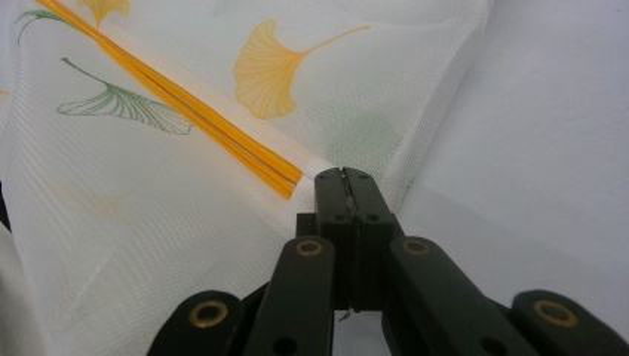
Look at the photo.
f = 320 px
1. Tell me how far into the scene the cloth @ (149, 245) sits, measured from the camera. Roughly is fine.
110 millimeters
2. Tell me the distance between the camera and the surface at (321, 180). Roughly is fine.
91 millimeters
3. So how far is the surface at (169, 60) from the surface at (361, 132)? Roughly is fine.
120 millimeters
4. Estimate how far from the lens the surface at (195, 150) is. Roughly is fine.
130 millimeters
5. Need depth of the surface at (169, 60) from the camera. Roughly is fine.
166 millimeters
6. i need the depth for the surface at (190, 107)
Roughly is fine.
143 millimeters
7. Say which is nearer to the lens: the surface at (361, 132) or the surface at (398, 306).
the surface at (398, 306)
